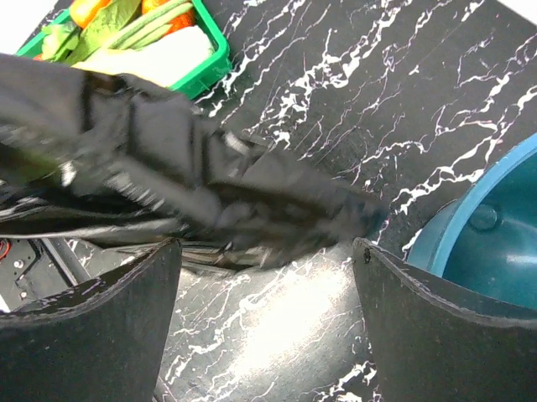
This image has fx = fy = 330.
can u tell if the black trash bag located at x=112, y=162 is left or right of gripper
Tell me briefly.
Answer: Easy: left.
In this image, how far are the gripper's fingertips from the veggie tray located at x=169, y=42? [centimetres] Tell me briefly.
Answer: 42.8 cm from the fingertips.
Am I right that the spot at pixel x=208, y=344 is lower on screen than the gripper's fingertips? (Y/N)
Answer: Y.
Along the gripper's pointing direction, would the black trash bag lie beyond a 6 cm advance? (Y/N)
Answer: N
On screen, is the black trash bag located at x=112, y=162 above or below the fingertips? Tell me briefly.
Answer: In the picture, the black trash bag located at x=112, y=162 is above the fingertips.
